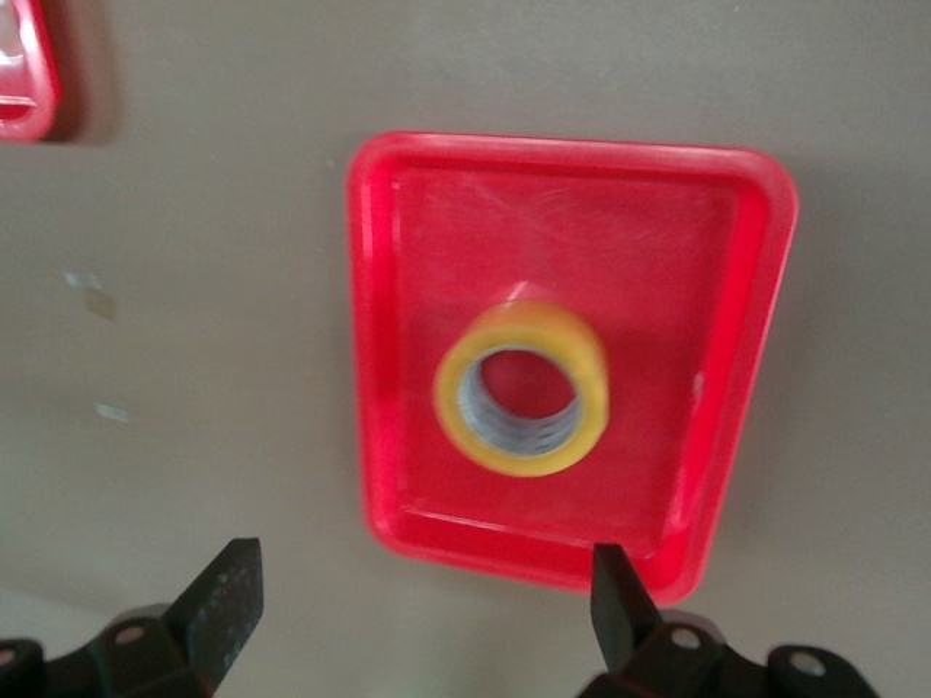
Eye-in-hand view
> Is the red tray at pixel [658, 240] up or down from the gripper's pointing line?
Shift up.
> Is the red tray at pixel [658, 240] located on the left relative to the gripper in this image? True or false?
false
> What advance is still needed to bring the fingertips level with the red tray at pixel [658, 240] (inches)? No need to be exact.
Close to 8 inches.
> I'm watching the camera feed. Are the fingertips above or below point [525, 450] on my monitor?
In the photo, the fingertips are below point [525, 450].
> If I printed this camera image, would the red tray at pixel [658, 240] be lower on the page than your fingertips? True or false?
False.
